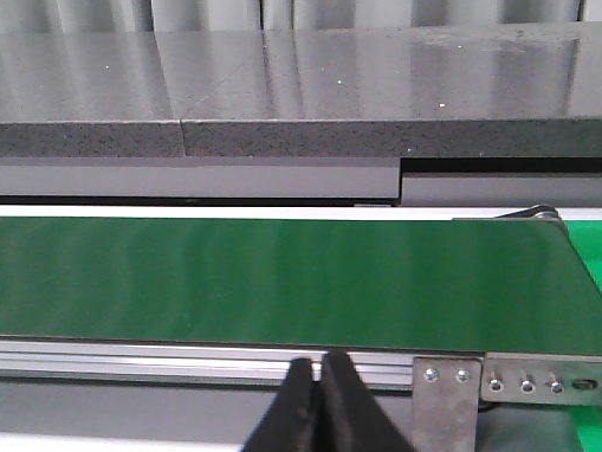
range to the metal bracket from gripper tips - 19.2 cm
